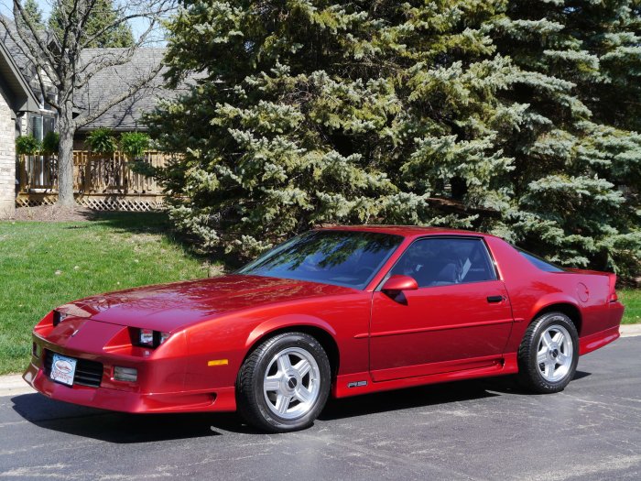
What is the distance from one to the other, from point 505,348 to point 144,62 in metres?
33.9

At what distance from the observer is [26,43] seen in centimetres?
2372

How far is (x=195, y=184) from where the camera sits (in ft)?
49.3

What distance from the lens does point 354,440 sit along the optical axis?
18.7 feet

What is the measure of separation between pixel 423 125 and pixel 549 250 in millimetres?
3834

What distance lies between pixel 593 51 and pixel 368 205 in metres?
6.27

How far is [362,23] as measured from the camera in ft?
49.3

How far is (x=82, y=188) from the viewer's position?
87.4ft

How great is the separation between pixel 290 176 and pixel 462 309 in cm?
843

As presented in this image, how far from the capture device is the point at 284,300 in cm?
586

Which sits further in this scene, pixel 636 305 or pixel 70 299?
pixel 636 305

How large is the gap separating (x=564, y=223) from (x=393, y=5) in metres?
5.28

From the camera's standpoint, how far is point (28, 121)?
1369 inches

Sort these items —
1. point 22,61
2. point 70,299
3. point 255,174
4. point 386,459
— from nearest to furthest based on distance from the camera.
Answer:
1. point 386,459
2. point 70,299
3. point 255,174
4. point 22,61

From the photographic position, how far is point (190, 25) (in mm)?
15297

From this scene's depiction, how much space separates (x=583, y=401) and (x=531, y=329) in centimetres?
75

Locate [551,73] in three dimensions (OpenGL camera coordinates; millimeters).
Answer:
(4521, 3259, -16297)

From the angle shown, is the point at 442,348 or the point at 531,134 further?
the point at 531,134

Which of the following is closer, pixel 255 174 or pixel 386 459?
pixel 386 459

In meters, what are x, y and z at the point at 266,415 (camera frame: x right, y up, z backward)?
(-0.37, -1.18, -5.64)

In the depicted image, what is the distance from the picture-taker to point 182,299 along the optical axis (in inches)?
237

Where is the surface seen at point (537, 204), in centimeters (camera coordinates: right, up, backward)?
(412, 68, -1587)

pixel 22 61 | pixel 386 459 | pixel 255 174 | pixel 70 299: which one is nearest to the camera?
pixel 386 459
